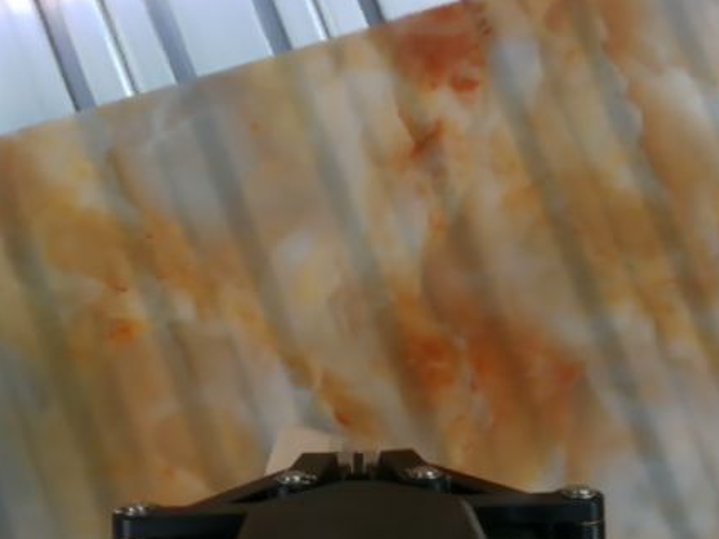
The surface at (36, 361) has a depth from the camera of 28.6cm.
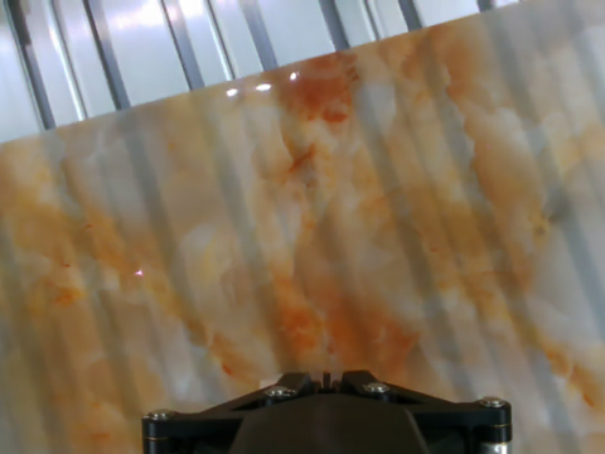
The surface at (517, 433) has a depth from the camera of 28.1cm.
